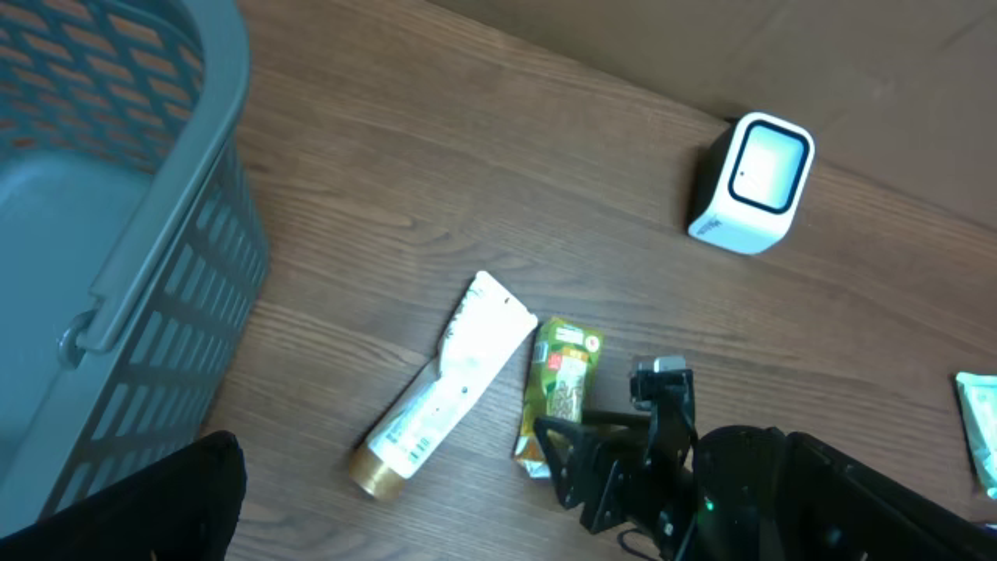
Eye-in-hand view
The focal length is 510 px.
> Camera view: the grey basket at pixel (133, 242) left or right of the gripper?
Left
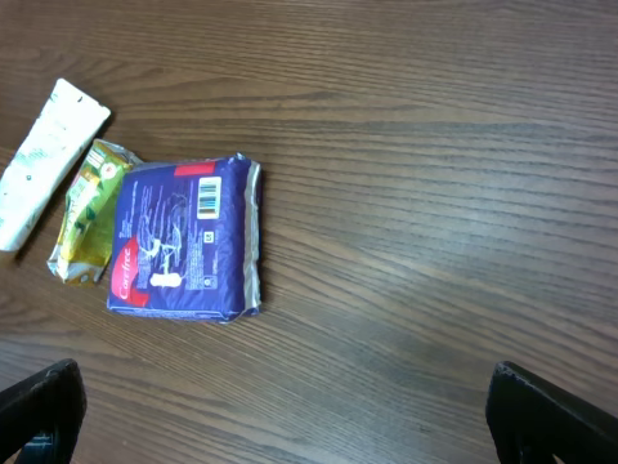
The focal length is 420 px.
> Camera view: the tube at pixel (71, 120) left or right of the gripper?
Left
